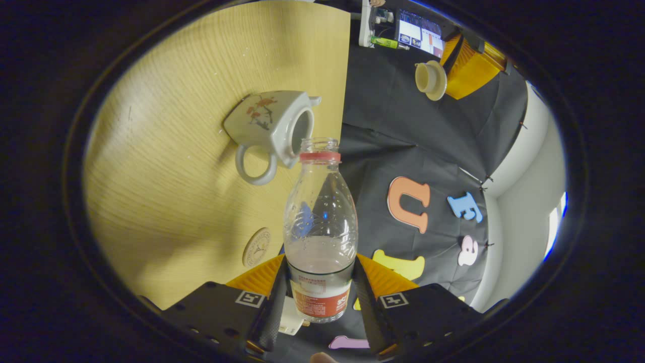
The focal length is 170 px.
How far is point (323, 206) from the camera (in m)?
0.11
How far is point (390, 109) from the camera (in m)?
0.70
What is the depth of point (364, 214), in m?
0.68
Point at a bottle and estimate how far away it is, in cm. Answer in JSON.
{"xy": [321, 221], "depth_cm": 10.5}
